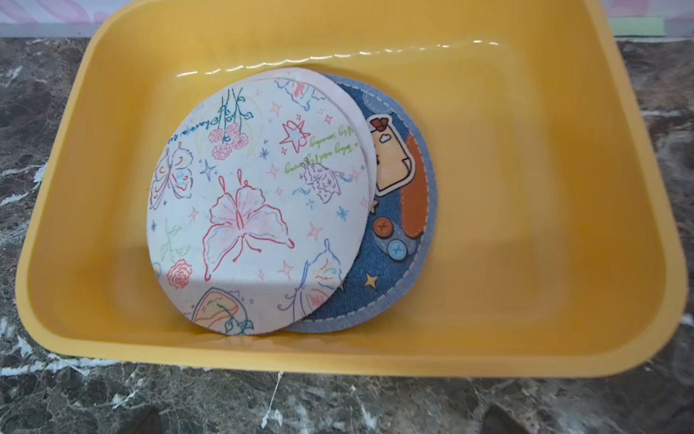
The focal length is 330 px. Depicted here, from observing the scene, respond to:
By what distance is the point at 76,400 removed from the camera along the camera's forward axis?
0.757 feet

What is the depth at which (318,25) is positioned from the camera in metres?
0.26

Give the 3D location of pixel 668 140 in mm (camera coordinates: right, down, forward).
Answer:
(227, -52, 255)

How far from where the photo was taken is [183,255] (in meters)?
0.23

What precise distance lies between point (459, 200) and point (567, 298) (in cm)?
8.4

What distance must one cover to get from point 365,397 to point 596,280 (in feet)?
0.50

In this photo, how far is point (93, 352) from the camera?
16.7 cm

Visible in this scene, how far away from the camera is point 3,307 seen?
0.25 meters

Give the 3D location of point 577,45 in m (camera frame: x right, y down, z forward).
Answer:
(0.142, -0.100, 0.215)

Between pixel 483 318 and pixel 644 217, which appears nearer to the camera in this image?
pixel 644 217

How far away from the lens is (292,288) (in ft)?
0.71

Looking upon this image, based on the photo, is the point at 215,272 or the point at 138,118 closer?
the point at 215,272

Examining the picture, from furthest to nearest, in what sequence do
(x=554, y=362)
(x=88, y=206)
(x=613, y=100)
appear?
(x=88, y=206), (x=613, y=100), (x=554, y=362)

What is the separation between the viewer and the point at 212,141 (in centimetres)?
25.5

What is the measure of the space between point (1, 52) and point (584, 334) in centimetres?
60.0

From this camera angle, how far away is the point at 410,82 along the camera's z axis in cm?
27.7

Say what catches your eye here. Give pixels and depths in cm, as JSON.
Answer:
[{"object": "butterfly coaster", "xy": [252, 203], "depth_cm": 23.7}, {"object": "denim-blue coaster", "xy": [403, 232], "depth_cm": 22.9}, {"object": "yellow storage box", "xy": [604, 151], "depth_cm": 19.8}]

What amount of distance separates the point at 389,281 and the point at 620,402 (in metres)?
0.14
